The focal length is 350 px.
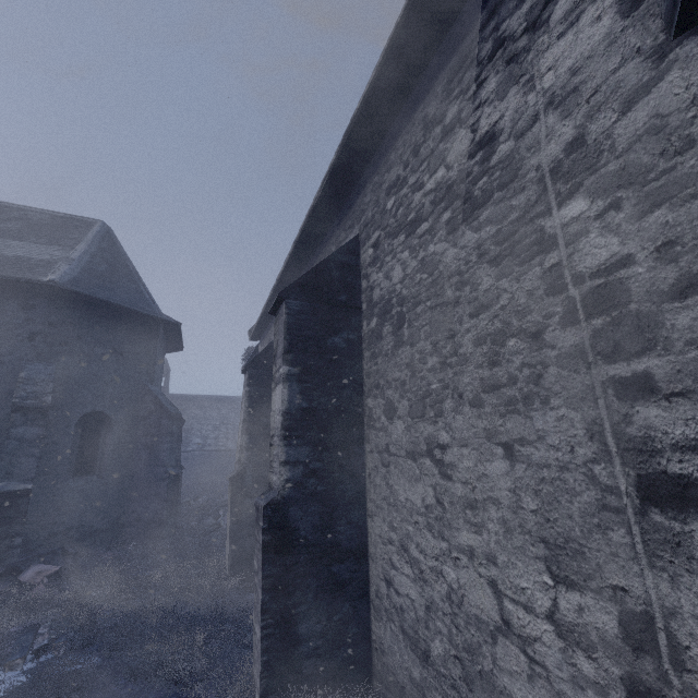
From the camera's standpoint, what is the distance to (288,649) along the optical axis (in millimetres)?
3578

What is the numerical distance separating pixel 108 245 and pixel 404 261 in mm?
13585

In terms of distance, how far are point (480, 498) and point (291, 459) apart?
86.7 inches

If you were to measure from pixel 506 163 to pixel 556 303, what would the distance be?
4.05ft

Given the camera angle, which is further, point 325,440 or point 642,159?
point 325,440

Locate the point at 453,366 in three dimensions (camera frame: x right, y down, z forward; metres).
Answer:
(0.90, 0.16, 3.03)

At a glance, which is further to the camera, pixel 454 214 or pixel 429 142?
pixel 429 142

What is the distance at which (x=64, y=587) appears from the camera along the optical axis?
7.05 meters

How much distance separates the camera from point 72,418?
31.9 feet

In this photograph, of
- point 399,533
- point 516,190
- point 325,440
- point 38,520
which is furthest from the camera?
point 38,520

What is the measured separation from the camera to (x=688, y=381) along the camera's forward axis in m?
1.56

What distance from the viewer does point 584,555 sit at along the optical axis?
1.91 m

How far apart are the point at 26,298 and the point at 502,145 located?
12.0m

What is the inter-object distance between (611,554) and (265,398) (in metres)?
7.36

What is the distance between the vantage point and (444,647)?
9.30 feet

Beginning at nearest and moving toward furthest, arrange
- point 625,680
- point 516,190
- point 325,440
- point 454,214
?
point 625,680, point 516,190, point 454,214, point 325,440

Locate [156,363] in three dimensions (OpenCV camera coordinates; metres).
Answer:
(-6.85, 0.52, 12.41)

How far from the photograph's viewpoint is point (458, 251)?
10.1 feet

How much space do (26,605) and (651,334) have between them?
9285 millimetres

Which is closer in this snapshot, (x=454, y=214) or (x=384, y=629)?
(x=454, y=214)

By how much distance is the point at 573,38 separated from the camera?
223 cm

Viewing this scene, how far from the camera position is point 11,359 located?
8969 millimetres

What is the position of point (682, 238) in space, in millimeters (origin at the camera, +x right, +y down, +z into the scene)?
(1554, -516, 1628)
